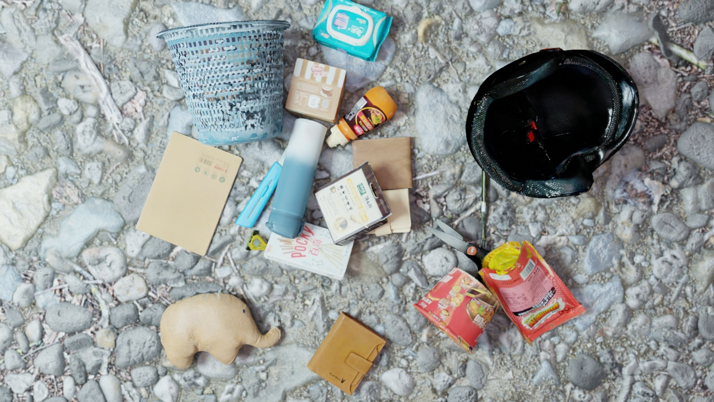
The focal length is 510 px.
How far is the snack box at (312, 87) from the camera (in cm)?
95.7
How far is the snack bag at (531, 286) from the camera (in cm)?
96.3
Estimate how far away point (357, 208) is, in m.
0.927
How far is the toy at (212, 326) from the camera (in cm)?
98.1
